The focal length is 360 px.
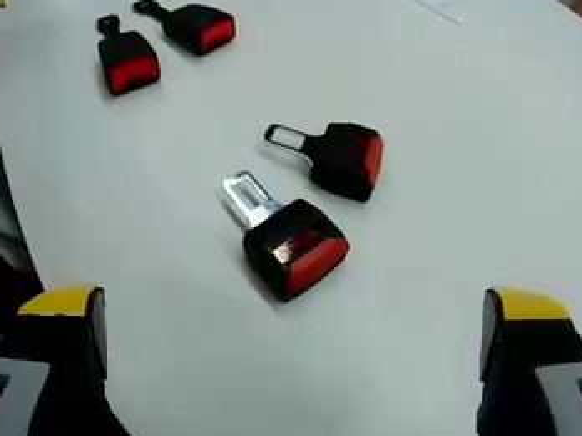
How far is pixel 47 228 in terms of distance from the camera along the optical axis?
210 mm

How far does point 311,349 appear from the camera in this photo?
7.85 inches

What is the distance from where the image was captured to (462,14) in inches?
19.95

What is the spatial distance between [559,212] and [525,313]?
29.2 centimetres

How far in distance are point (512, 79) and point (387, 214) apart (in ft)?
1.106

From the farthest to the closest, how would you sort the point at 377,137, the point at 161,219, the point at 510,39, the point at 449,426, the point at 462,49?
the point at 510,39 → the point at 462,49 → the point at 377,137 → the point at 161,219 → the point at 449,426

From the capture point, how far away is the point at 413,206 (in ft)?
0.867

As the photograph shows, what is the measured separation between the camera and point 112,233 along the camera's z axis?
0.218 m

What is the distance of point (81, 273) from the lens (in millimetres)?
199

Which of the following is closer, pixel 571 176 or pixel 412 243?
pixel 412 243

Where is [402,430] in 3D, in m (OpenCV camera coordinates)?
(0.065, 0.129, 0.176)

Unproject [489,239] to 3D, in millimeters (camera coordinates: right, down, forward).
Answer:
(158, 24, 255)

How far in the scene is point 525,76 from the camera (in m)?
0.418

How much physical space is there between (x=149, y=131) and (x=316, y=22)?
26.8 cm

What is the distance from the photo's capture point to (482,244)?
0.251 meters

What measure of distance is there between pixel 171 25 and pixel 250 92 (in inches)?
4.90

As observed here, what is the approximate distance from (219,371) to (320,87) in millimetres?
264

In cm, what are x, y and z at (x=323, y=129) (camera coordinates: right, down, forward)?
(2.8, -7.5, 29.5)

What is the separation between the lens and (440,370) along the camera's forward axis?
0.648 feet

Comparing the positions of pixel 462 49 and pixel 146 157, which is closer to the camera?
pixel 146 157

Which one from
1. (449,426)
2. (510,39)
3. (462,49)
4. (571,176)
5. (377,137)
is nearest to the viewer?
(449,426)

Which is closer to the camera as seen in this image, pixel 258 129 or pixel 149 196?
pixel 149 196

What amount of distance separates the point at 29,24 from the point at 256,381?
501 millimetres
